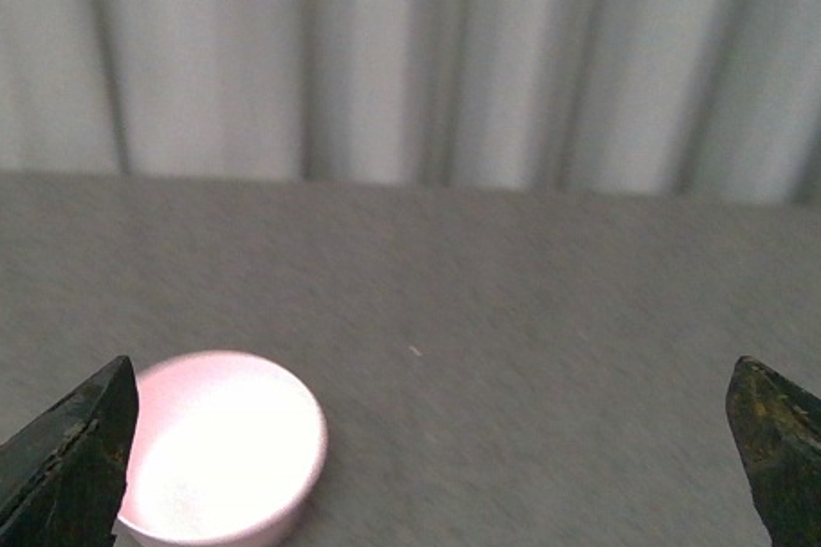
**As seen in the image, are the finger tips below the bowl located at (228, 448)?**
No

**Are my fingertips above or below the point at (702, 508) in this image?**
Above

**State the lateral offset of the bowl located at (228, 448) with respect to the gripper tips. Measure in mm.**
88 mm left

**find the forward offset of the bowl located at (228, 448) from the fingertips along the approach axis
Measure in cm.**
Roughly 22.7 cm

